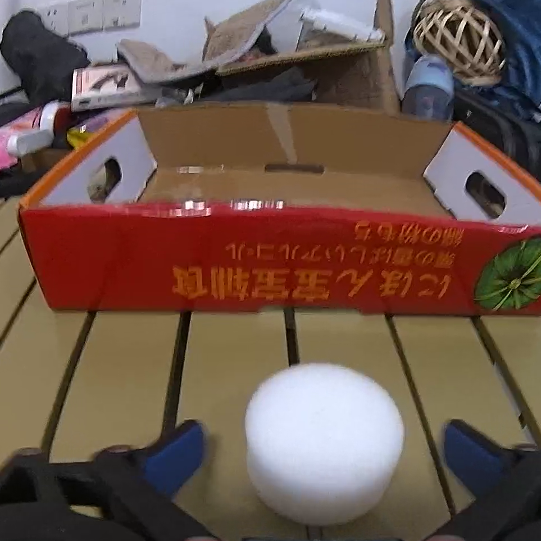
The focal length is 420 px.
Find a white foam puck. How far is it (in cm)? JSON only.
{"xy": [324, 442], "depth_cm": 14.2}
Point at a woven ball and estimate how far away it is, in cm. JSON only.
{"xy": [457, 36], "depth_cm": 64.6}
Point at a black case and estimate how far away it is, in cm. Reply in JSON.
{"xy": [524, 153], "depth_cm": 40.5}
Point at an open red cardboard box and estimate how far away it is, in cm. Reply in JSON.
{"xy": [294, 266], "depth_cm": 21.9}
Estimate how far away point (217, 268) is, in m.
0.21
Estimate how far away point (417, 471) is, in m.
0.17
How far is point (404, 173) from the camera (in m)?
0.43
